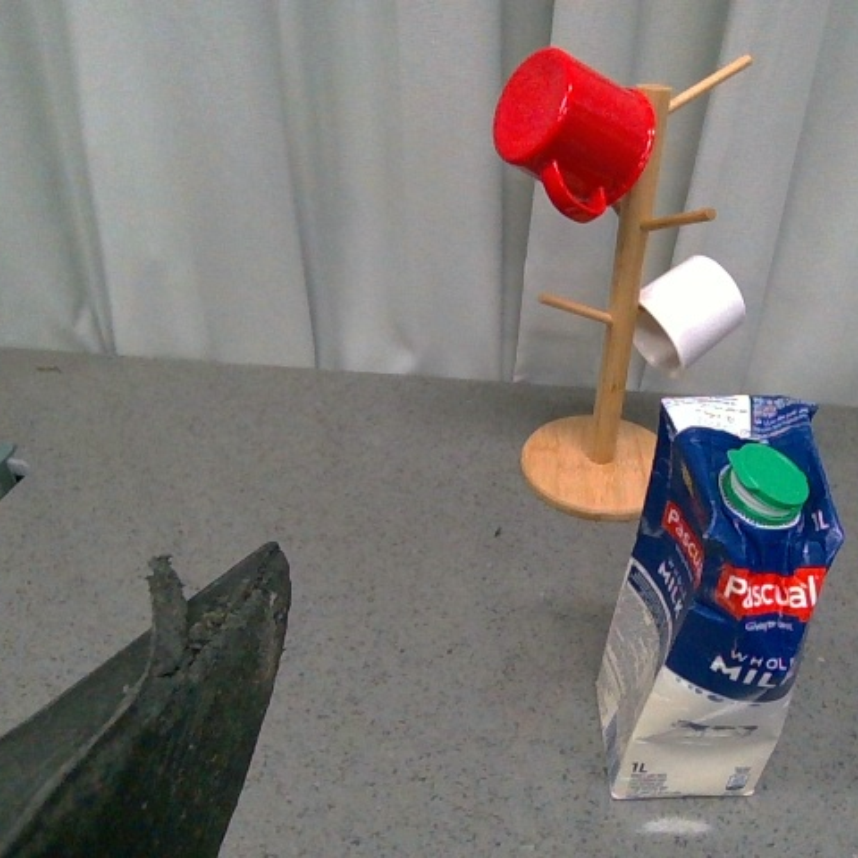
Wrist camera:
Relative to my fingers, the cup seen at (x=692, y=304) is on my right.
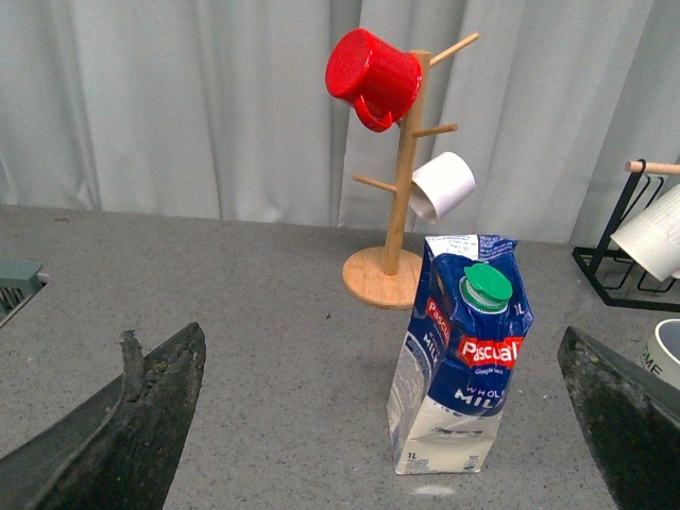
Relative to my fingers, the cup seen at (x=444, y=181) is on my right.
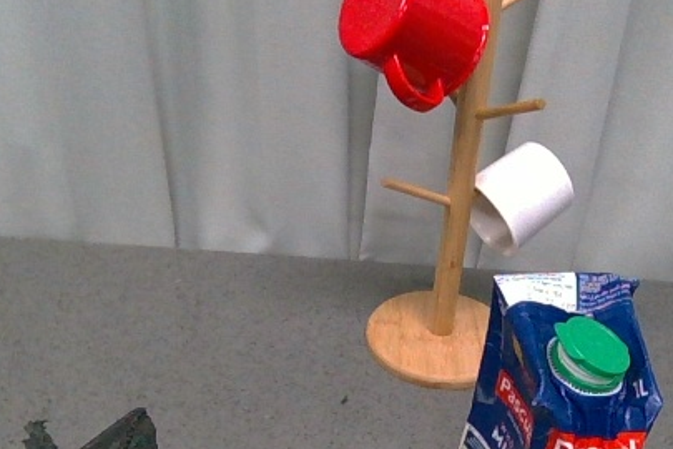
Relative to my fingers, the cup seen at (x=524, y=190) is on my right.
